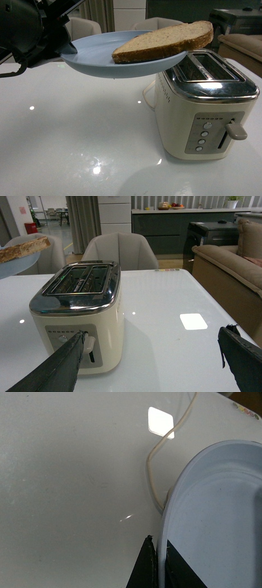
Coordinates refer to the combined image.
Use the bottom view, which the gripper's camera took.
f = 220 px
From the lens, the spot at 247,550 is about 0.14 meters away.
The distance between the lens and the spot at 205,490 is 0.14 meters.
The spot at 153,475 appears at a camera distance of 0.43 meters.
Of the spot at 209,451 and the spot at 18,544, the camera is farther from the spot at 18,544.
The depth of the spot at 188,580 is 0.07 meters.
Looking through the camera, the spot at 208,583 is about 0.12 meters away.
